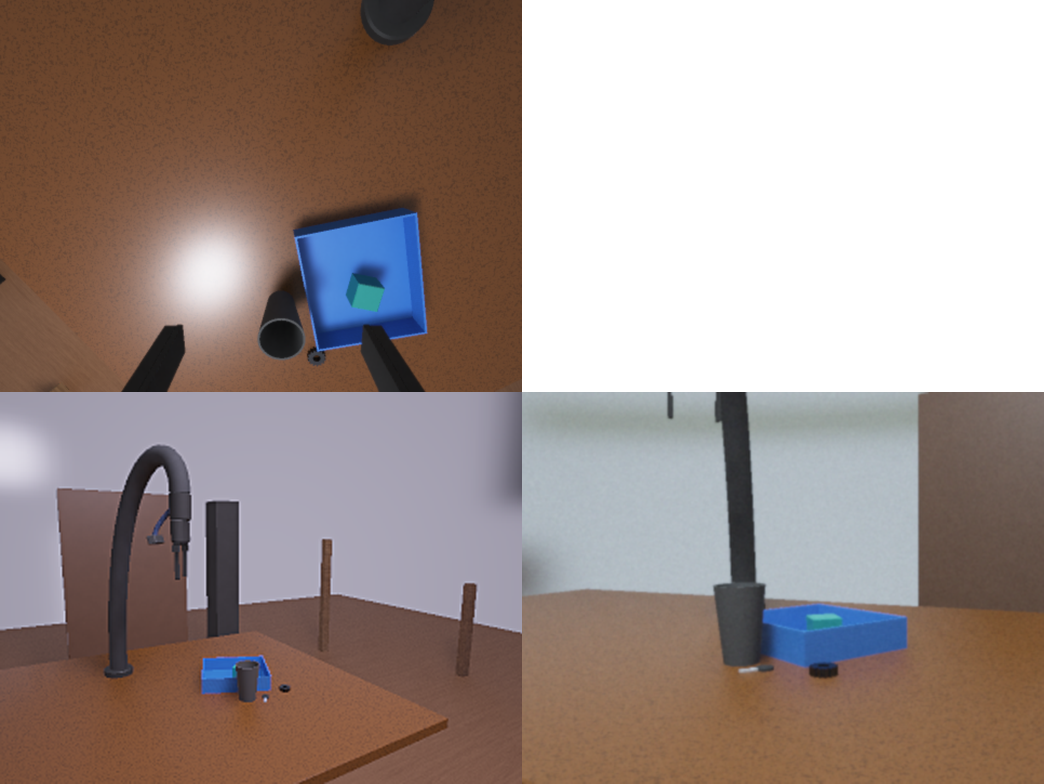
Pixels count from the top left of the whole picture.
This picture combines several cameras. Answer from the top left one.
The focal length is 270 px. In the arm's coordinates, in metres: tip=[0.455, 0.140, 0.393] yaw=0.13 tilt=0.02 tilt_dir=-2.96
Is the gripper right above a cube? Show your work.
Cube: pixel (365, 293)
Spot straight below the gripper: (277, 202)
Offset right in the picture ≈ 0.138 m
Offset up in the picture ≈ -0.136 m
Picture right, in the arm's axes = (cos(yaw), sin(yaw)) = (cos(0.13), sin(0.13)) = (0.992, 0.130)
Picture up, in the arm's axes = (-sin(yaw), cos(yaw)) = (-0.130, 0.992)
Move = offset right × picture right + offset up × picture up = 0.138 × (0.992, 0.130) + (-0.136) × (-0.130, 0.992) = (0.155, -0.117) m
Target = tip + move = (0.455, 0.140) + (0.155, -0.117) = (0.610, 0.023) m
Distance to move = √(0.155² + (-0.117)²) = 0.194 m
Lined up (within 0.02 m)? 0.194 ≥ 0.02, so no
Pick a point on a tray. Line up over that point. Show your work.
Tray: pixel (368, 258)
Spot straight below the gripper: (277, 202)
Offset right in the picture ≈ 0.155 m
Offset up in the picture ≈ -0.095 m
Picture right, in the arm's axes = (cos(yaw), sin(yaw)) = (cos(0.13), sin(0.13)) = (0.992, 0.130)
Picture up, in the arm's axes = (-sin(yaw), cos(yaw)) = (-0.130, 0.992)
Move = offset right × picture right + offset up × picture up = 0.155 × (0.992, 0.130) + (-0.095) × (-0.130, 0.992) = (0.166, -0.074) m
Target = tip + move = (0.455, 0.140) + (0.166, -0.074) = (0.621, 0.066) m
Distance to move = √(0.166² + (-0.074)²) = 0.182 m
Lined up before the move (within 0.02 m)? 0.182 ≥ 0.02, so no
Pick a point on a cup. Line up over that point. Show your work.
Cup: pixel (281, 333)
Spot straight below the gripper: (277, 202)
Offset right in the picture ≈ 0.007 m
Offset up in the picture ≈ -0.206 m
Picture right, in the arm's axes = (cos(yaw), sin(yaw)) = (cos(0.13), sin(0.13)) = (0.992, 0.130)
Picture up, in the arm's axes = (-sin(yaw), cos(yaw)) = (-0.130, 0.992)
Move = offset right × picture right + offset up × picture up = 0.007 × (0.992, 0.130) + (-0.206) × (-0.130, 0.992) = (0.034, -0.203) m
Target = tip + move = (0.455, 0.140) + (0.034, -0.203) = (0.489, -0.063) m
Distance to move = √(0.034² + (-0.203)²) = 0.206 m
Lined up before the move (within 0.02 m)? 0.206 ≥ 0.02, so no
